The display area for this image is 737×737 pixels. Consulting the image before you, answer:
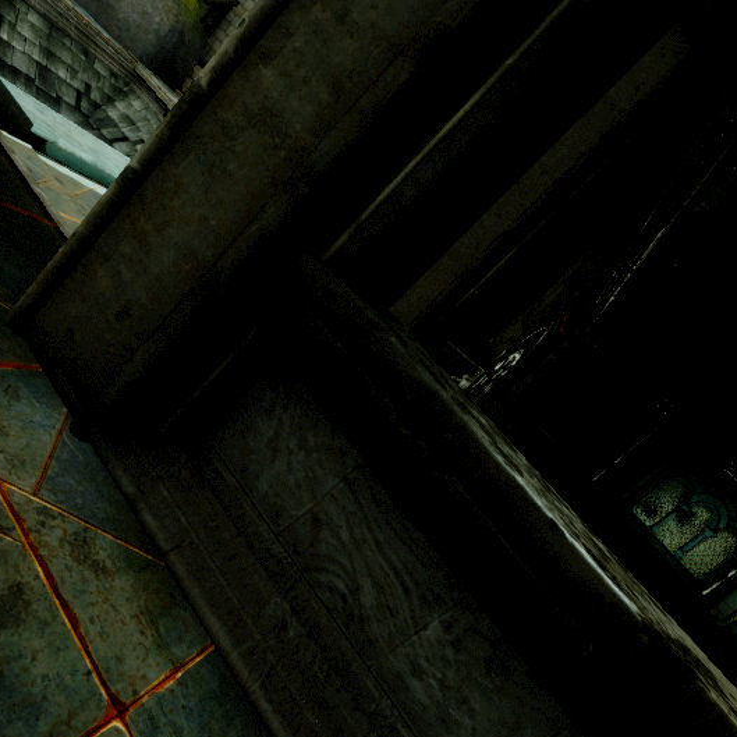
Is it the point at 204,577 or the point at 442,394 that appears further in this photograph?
the point at 204,577

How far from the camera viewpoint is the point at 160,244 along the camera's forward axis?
1495 mm

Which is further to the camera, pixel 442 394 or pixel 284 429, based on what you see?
pixel 284 429

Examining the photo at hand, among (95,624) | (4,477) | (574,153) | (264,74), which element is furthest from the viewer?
(574,153)

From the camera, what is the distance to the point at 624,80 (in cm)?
334

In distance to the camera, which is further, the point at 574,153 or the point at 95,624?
the point at 574,153

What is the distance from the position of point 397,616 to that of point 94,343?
4.36 feet

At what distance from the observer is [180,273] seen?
1.46 metres

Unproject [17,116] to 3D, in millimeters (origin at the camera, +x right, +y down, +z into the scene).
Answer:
(-3129, -2249, 4228)

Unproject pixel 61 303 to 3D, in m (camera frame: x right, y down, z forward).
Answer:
(-1.07, -0.23, 1.63)

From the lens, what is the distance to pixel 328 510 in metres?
1.42

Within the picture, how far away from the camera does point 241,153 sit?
141cm

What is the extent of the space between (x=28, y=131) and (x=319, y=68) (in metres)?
4.18

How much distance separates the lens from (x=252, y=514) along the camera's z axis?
4.88 feet

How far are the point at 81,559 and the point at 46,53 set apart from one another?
12.5 meters

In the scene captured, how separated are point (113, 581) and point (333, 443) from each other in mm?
701

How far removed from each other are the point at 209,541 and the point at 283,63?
4.90ft

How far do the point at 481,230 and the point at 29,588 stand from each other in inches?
137

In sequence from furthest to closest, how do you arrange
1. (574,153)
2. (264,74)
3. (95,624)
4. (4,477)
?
(574,153) > (264,74) > (4,477) > (95,624)

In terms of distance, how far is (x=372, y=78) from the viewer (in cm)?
128

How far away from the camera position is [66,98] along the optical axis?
10149 millimetres

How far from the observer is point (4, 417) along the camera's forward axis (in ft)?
4.53

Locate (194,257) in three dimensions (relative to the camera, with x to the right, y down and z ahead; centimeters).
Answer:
(-54, -35, 144)
